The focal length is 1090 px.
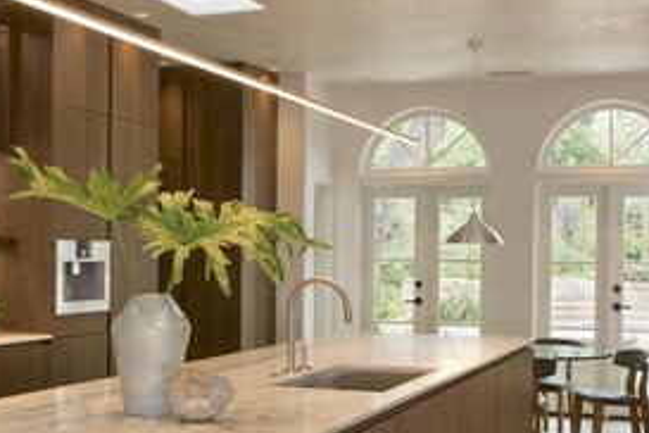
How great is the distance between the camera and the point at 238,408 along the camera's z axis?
3.26m

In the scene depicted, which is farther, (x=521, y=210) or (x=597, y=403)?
(x=521, y=210)

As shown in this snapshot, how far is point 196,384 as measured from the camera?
295cm

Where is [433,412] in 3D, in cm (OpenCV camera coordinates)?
(40, 72, 396)

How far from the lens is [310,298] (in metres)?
9.60

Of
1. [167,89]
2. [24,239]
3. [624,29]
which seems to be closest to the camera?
[24,239]

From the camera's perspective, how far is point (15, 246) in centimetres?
630

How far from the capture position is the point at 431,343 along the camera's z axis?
5.70m

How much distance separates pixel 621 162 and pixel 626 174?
13 centimetres

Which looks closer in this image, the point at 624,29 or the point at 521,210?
the point at 624,29

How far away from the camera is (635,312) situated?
30.7ft

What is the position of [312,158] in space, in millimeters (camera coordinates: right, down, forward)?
(-110, -515, 9734)

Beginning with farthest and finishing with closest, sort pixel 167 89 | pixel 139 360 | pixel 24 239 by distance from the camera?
1. pixel 167 89
2. pixel 24 239
3. pixel 139 360

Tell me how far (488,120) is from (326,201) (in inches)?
65.0

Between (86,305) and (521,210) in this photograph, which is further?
(521,210)

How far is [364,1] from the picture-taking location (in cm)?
674

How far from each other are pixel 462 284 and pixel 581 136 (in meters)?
1.66

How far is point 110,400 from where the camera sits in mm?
3363

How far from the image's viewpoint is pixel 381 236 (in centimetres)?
1026

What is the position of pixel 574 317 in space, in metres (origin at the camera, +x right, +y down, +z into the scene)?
(2.17, 0.89, 9.53)

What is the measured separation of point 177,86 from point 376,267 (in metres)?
2.55

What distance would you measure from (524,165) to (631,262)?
4.06 ft

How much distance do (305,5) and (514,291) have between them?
3.81 metres
